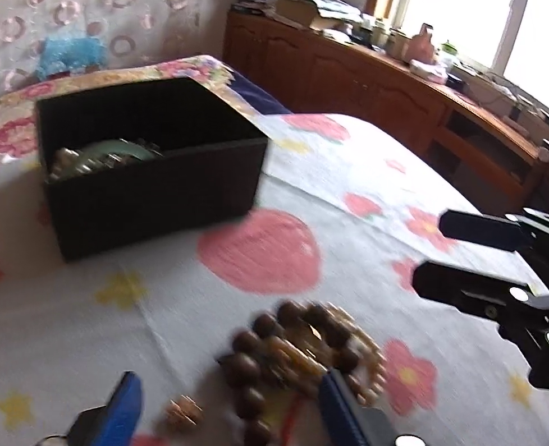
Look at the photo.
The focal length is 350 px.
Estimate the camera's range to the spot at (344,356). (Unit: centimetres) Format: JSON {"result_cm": 14.6}
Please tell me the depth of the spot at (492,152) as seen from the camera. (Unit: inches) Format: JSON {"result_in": 43.1}
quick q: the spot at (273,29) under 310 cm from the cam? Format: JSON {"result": true}
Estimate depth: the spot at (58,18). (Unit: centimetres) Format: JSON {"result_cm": 137.3}
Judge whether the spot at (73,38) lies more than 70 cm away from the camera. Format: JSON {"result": true}
